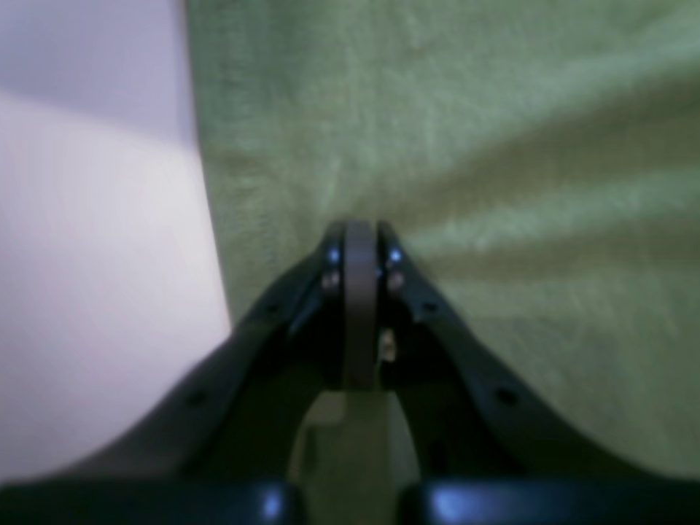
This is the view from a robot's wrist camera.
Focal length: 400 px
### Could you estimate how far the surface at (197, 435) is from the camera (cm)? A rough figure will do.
6cm.

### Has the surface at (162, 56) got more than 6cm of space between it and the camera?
Yes.

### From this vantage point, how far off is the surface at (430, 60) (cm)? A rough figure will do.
13cm.

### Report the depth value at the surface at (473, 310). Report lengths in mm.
124mm.

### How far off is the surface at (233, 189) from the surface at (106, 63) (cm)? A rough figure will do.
6cm.

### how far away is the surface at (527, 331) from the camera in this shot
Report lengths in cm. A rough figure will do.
12cm.

